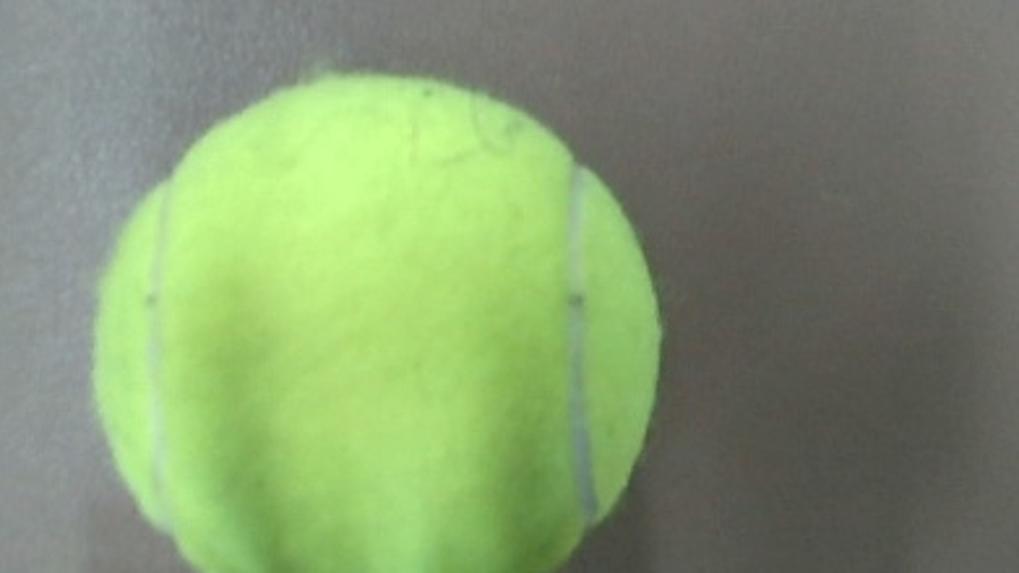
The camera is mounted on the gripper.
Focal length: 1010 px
<question>Do you know how wide the tennis ball is? Use mm. A rough figure will do. Format: JSON</question>
<answer>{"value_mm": 62}</answer>
<question>Please report the distance between the lens and the tennis ball. Use mm. A rough figure will do. Format: JSON</question>
<answer>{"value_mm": 106}</answer>
